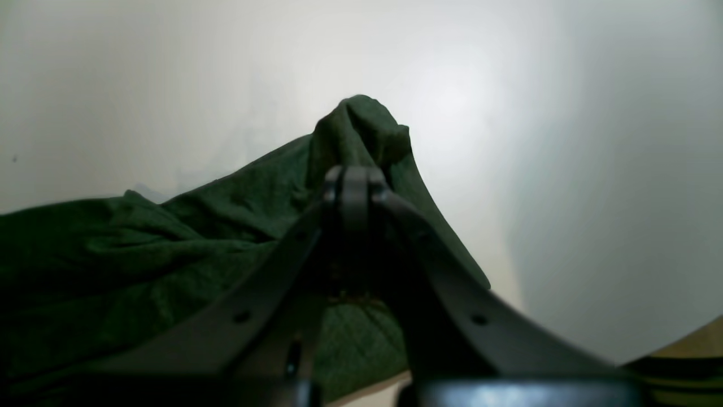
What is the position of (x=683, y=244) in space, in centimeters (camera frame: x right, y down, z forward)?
(27.4, 3.5, 26.0)

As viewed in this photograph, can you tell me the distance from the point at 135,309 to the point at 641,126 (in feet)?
1.49

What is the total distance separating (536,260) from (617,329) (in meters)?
0.08

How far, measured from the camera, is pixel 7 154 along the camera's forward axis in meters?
0.25

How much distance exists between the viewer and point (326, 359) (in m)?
0.20

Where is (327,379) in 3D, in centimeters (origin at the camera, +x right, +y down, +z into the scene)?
(-2.2, 11.3, 20.0)

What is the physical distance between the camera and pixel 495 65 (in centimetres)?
30.8

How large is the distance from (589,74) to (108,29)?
476 millimetres

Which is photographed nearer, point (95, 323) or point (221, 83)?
point (95, 323)

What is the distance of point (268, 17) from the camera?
308mm

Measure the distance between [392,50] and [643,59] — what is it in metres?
0.27

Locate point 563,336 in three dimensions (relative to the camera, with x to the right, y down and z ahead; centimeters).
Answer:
(14.9, 9.8, 22.8)

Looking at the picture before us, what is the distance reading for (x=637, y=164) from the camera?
0.930ft

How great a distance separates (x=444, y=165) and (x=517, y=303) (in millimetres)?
123

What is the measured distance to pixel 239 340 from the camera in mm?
51

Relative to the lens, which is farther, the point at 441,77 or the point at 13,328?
the point at 441,77

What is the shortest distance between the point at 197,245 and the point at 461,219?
0.650ft

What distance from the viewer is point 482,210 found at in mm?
257

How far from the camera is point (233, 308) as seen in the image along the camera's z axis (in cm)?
5.9

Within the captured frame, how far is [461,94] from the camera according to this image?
11.55 inches
